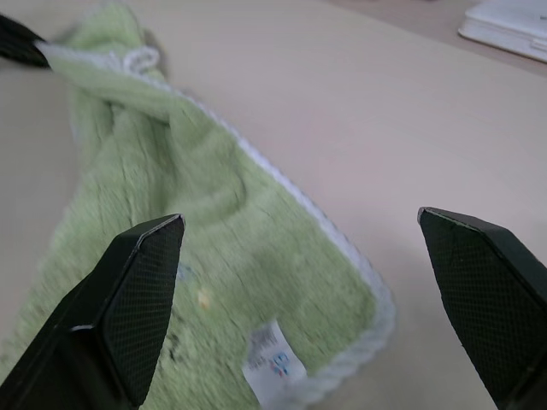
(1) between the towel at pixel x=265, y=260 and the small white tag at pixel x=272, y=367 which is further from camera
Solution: The towel
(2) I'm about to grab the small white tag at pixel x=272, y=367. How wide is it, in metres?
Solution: Around 0.022 m
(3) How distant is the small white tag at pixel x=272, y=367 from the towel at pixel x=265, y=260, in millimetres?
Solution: Around 52 mm
